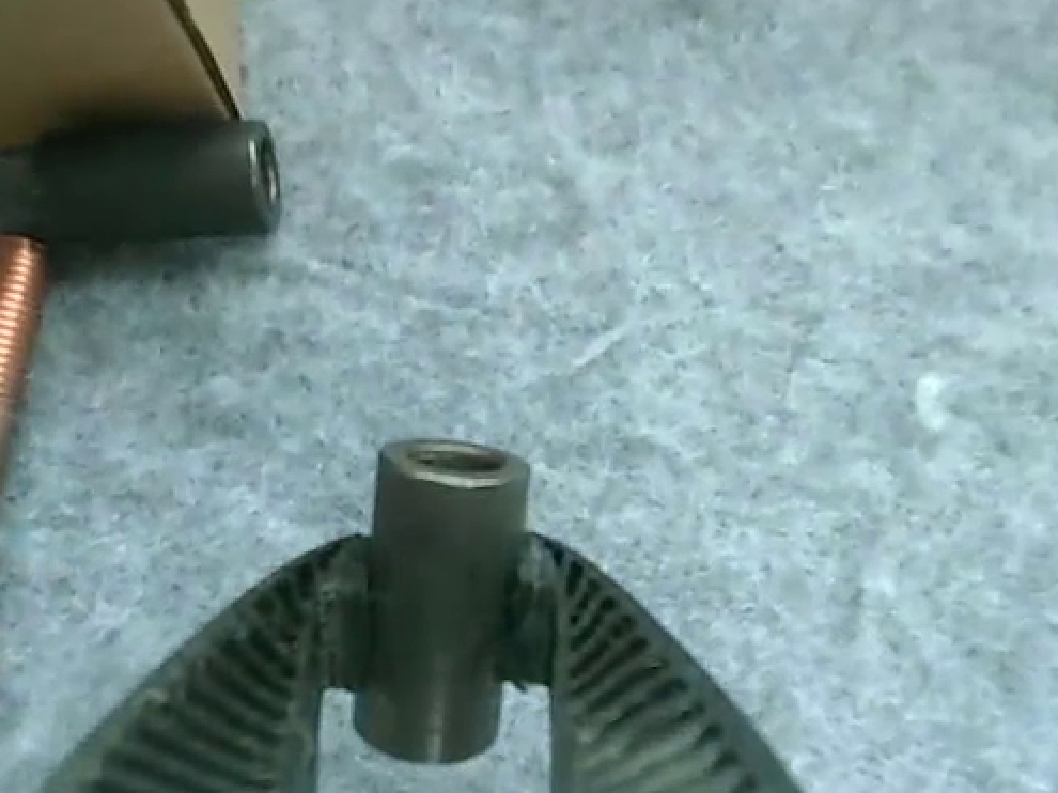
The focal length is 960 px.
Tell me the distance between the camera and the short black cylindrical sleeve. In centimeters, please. About 10.9 centimeters.
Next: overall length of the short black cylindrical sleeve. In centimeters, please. About 3.7 centimeters.
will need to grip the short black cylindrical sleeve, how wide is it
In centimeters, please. About 1.6 centimeters.
